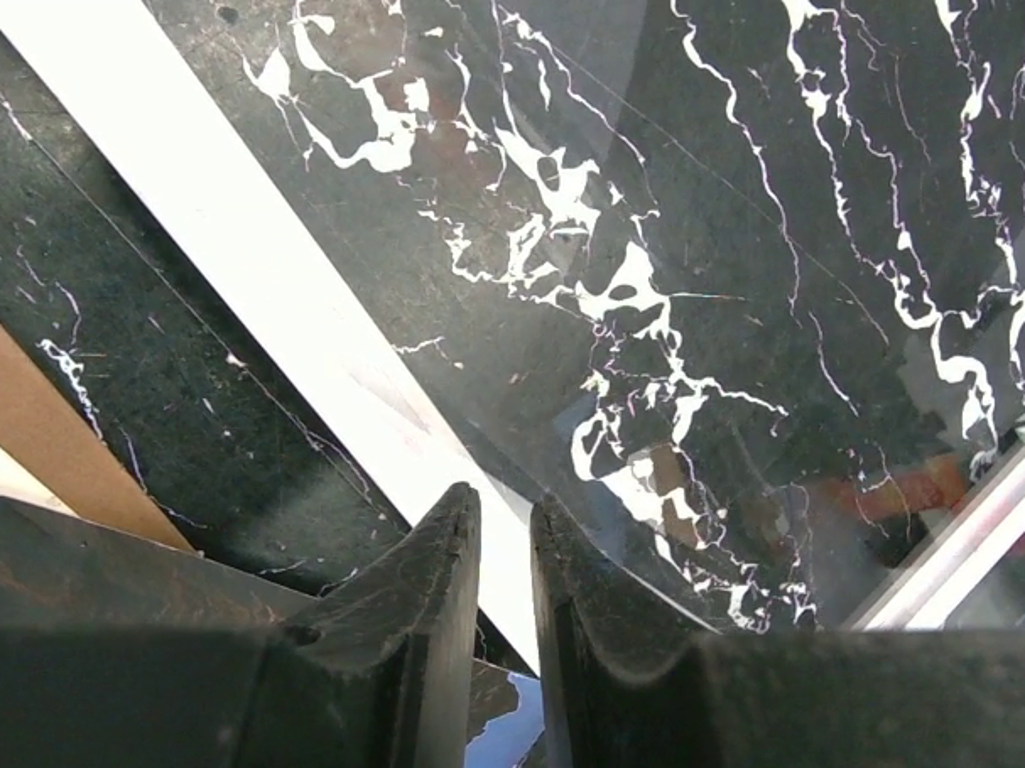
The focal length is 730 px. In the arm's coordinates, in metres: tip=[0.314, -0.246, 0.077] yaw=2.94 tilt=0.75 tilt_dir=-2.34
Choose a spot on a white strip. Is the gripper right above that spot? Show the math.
White strip: at (92, 43)
Spot straight below the gripper: (430, 445)
Error right in the image: about -0.064 m
Error up in the image: about 0.086 m
Image right, in the arm's axes = (cos(yaw), sin(yaw)) = (cos(2.94), sin(2.94)) = (-0.980, 0.200)
Image up, in the arm's axes = (-sin(yaw), cos(yaw)) = (-0.200, -0.980)
Move = error right * image right + error up * image up = -0.064 * (-0.980, 0.200) + 0.086 * (-0.200, -0.980) = (0.046, -0.097) m
New position = tip + move = (0.314, -0.246) + (0.046, -0.097) = (0.360, -0.343) m
Length of the move = sqrt(0.046^2 + (-0.097)^2) = 0.107 m
Lined up (within 0.02 m)? 0.107 >= 0.02, so no
